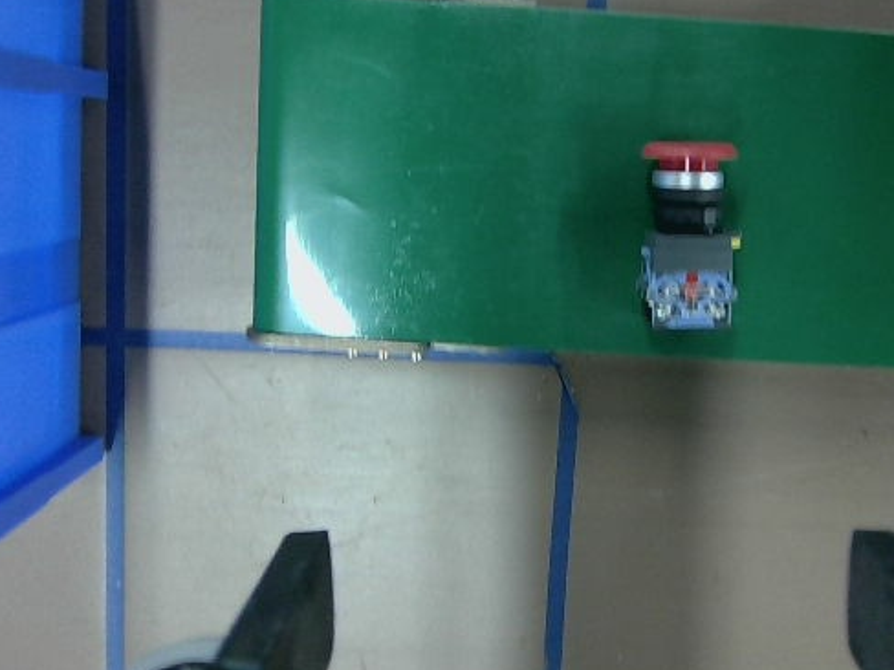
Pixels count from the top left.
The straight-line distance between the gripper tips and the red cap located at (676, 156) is 9.2 in.
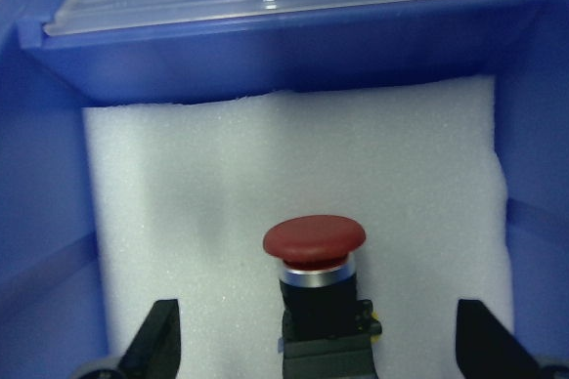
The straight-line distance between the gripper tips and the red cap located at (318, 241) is 1.0 in.
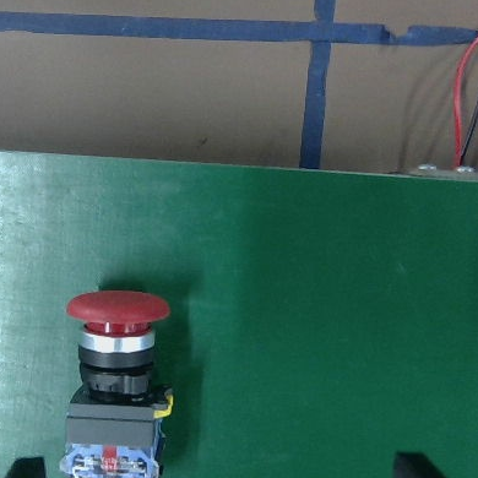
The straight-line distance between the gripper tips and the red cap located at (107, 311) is 2.9 in.
